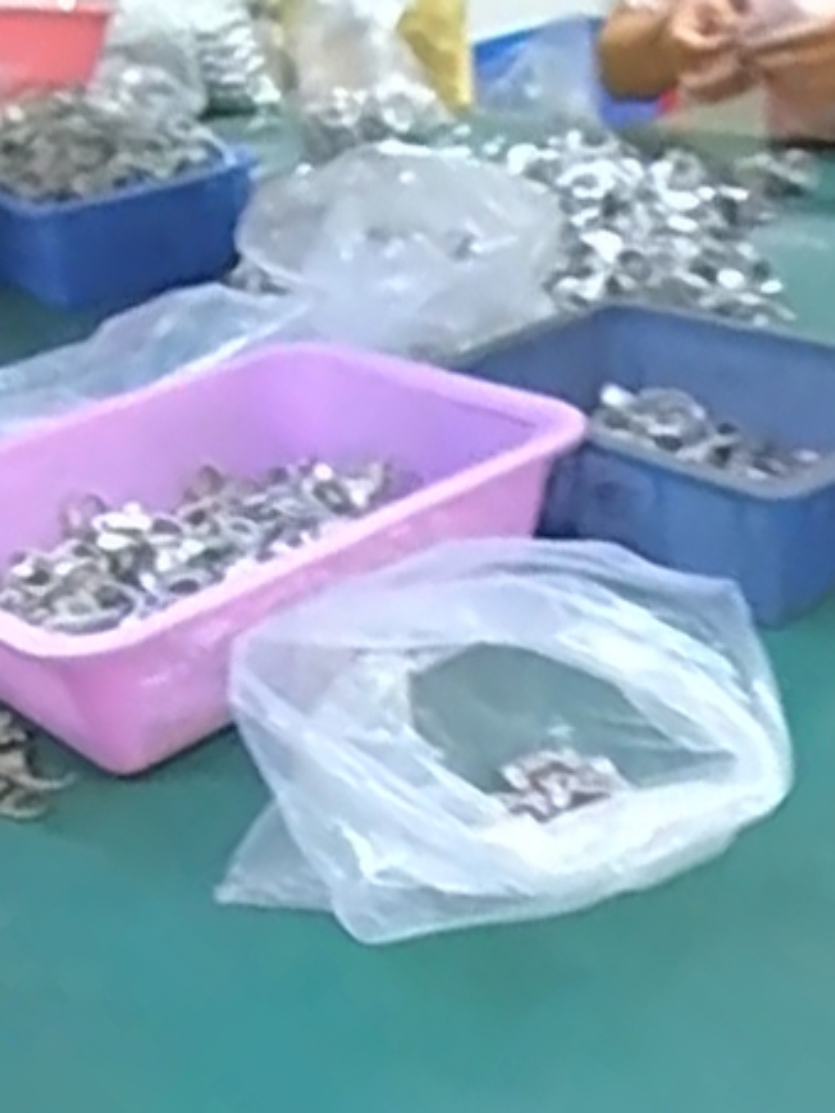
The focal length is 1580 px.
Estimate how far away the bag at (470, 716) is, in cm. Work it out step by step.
Edges: (225, 870), (793, 780)
Real size ≈ 19.7 cm
Apparent size = √((793 - 225)² + (870 - 780)²) = 575 px
Depth = focal length · real size / apparent size = 1580 · 19.7 / 575 = 54.1 cm
